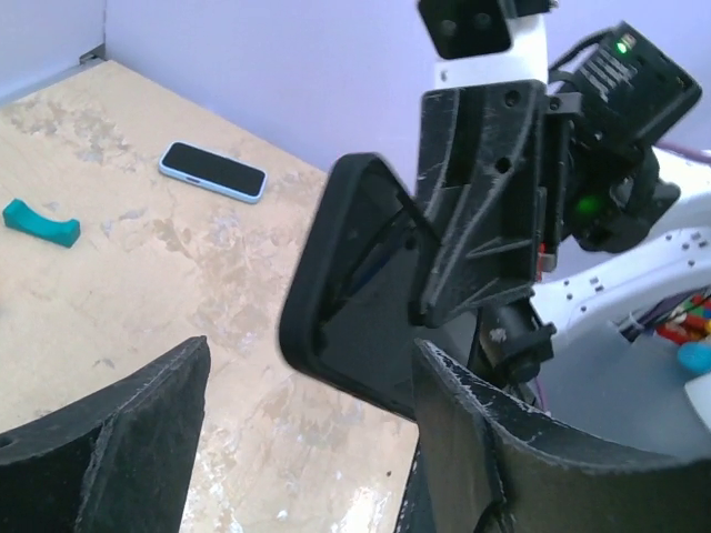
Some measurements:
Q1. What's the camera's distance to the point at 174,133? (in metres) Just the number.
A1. 0.739

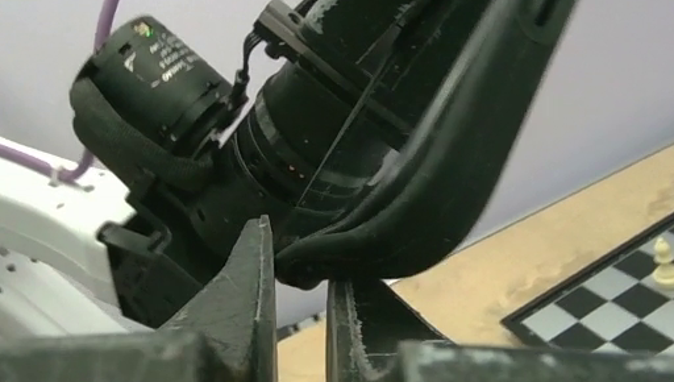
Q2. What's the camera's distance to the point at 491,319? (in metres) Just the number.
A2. 0.605

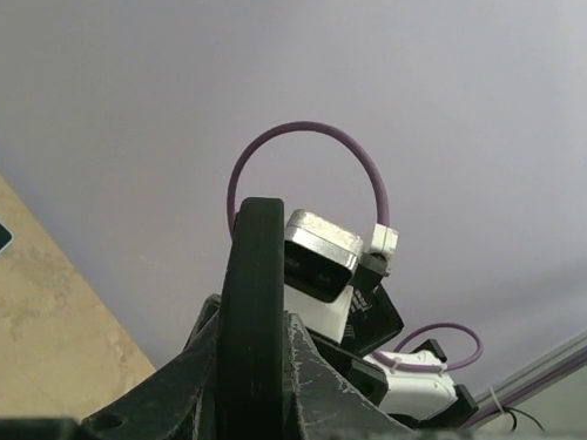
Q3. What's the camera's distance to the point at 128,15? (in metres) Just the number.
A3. 0.770

